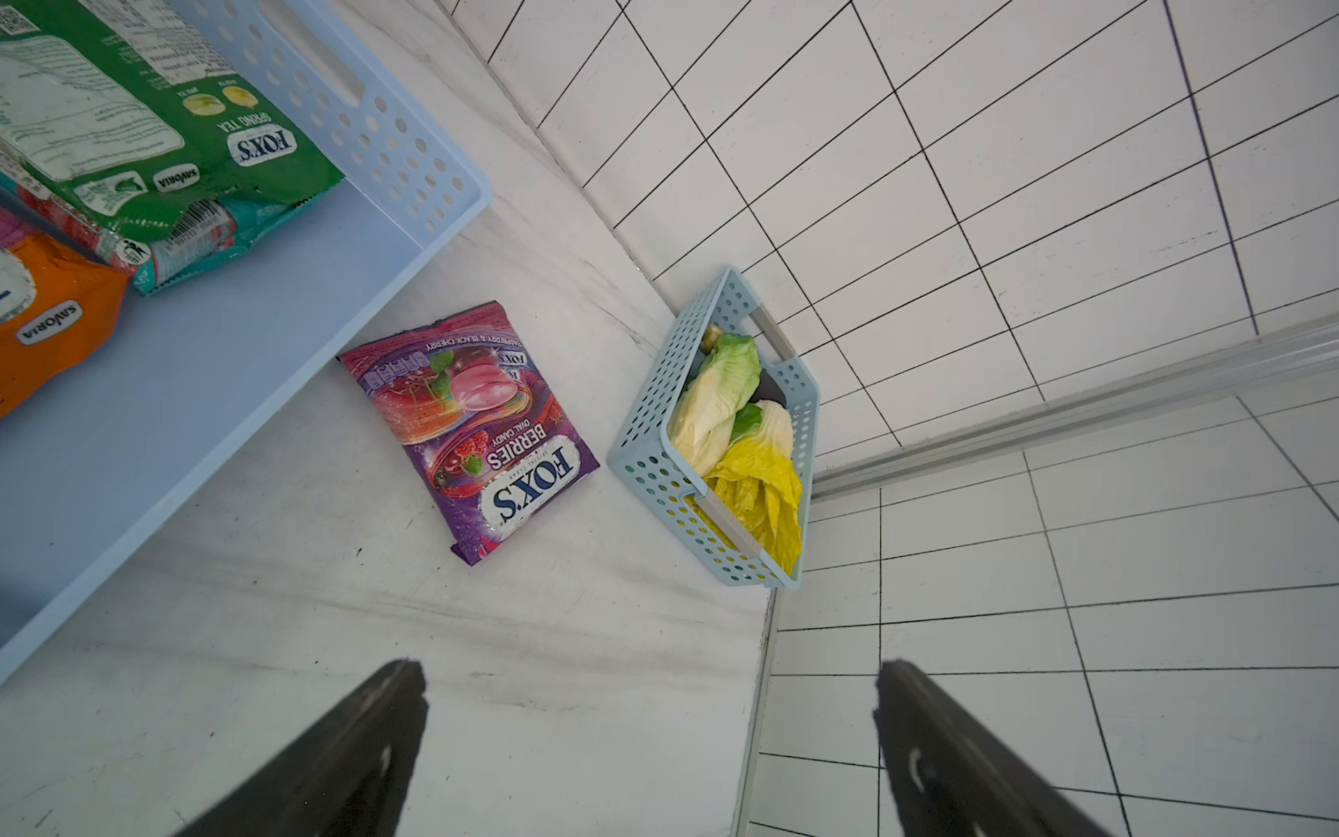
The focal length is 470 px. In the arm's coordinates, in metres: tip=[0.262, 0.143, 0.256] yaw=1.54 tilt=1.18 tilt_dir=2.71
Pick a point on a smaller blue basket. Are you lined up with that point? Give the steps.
Smaller blue basket: pixel (648, 463)
Going straight down, the gripper lands at: (333, 707)
Error right in the image ≈ 0.172 m
Error up in the image ≈ 0.173 m
Image right, in the arm's axes = (cos(yaw), sin(yaw)) = (cos(1.54), sin(1.54)) = (0.031, 1.000)
Image up, in the arm's axes = (-sin(yaw), cos(yaw)) = (-1.000, 0.031)
Move = error right × image right + error up × image up = 0.172 × (0.031, 1.000) + 0.173 × (-1.000, 0.031) = (-0.168, 0.177) m
Goal = tip + move = (0.262, 0.143) + (-0.168, 0.177) = (0.094, 0.320) m
Length of the move = √((-0.168)² + 0.177²) = 0.244 m
Lined up (within 0.02 m)? 0.244 ≥ 0.02, so no
